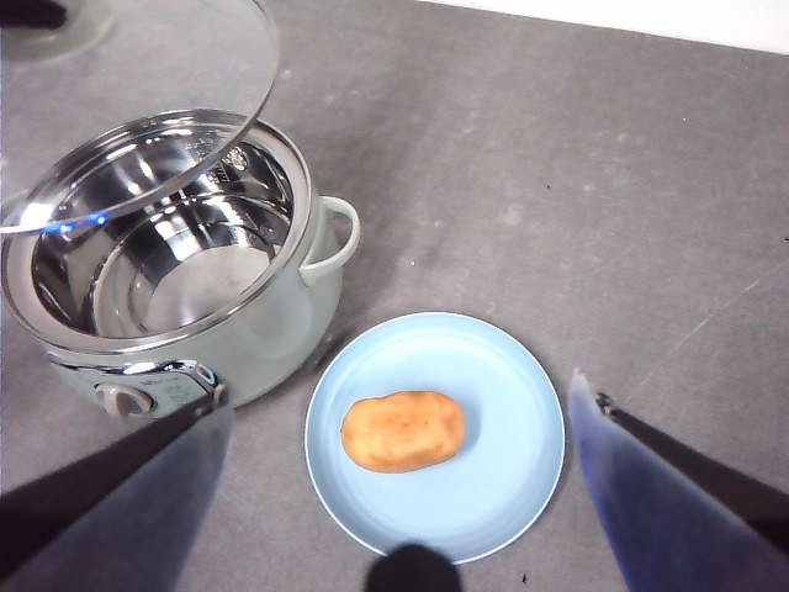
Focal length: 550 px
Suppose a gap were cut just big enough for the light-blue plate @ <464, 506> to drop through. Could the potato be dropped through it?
Yes

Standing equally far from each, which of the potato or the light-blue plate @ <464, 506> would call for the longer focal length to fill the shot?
The potato

